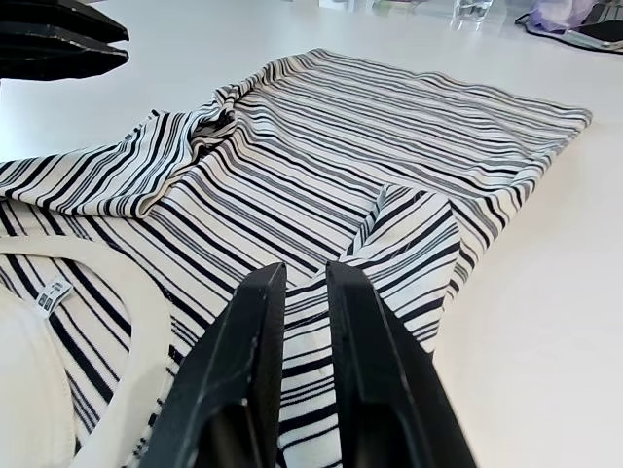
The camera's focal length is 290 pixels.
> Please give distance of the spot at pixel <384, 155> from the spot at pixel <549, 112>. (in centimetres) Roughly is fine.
19 cm
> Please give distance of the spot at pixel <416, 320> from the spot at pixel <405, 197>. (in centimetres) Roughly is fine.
8 cm
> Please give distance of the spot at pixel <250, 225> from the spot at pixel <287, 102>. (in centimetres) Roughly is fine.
18 cm
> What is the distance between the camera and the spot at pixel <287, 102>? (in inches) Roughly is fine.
12 in
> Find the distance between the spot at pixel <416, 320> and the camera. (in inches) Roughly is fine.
5 in
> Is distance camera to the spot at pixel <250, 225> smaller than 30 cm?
yes
